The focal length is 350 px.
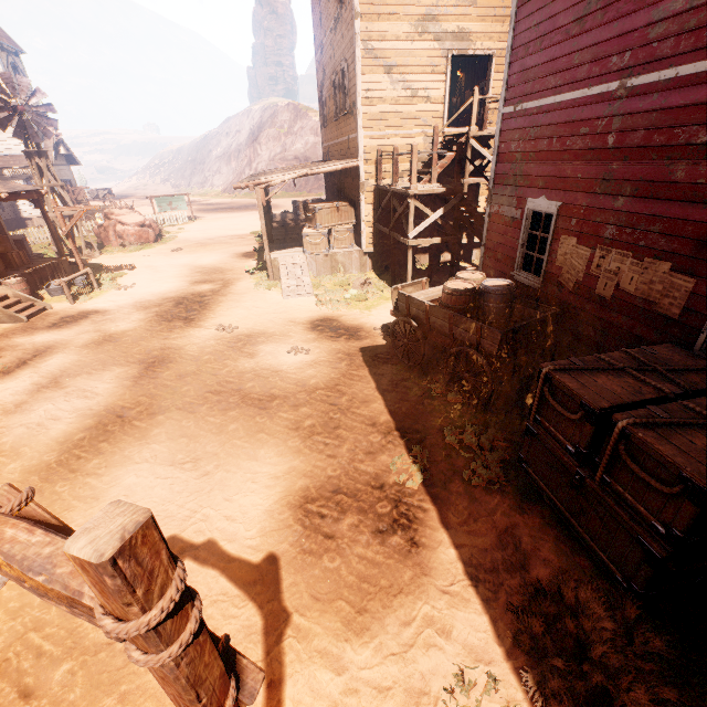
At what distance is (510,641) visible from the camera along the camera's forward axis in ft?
11.4

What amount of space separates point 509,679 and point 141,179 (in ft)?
291

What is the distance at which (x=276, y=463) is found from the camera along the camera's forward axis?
18.8ft

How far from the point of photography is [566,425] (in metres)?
4.38

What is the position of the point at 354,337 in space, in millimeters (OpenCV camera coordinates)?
(15, -436, 9617)

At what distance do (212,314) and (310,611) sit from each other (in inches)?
383

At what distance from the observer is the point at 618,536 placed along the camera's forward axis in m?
3.81

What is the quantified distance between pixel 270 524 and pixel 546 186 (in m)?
7.71

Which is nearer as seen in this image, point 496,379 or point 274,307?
point 496,379

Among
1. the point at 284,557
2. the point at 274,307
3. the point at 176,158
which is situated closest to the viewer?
the point at 284,557

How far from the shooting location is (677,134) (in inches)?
181

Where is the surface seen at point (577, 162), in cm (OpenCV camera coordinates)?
(389, -332, 615)

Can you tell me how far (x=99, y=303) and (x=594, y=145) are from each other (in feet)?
49.7

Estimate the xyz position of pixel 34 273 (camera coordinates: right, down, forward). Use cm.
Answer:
(-1297, -326, 1438)

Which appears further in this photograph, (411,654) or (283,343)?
(283,343)

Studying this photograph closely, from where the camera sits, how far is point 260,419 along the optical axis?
22.0 feet

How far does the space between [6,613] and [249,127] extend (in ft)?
255

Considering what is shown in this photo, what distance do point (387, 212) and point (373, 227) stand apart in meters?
0.76

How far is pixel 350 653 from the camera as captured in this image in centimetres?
347

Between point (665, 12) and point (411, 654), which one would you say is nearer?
point (411, 654)

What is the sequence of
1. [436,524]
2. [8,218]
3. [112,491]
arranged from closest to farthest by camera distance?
[436,524] < [112,491] < [8,218]

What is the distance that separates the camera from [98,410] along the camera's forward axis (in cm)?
720

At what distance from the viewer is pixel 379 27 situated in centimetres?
1127
